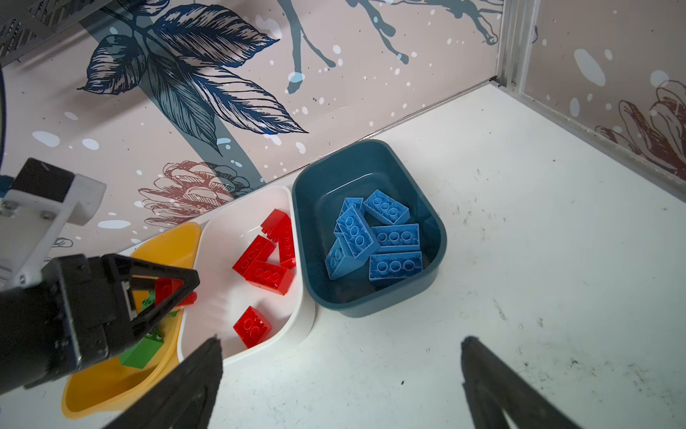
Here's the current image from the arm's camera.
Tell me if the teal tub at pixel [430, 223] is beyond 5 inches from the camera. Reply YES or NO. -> YES
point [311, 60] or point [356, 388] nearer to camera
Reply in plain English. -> It's point [356, 388].
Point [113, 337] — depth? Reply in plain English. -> 6.2 inches.
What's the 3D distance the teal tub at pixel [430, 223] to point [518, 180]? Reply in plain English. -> I'd say 6.3 inches.
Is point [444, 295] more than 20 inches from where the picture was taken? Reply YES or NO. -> NO
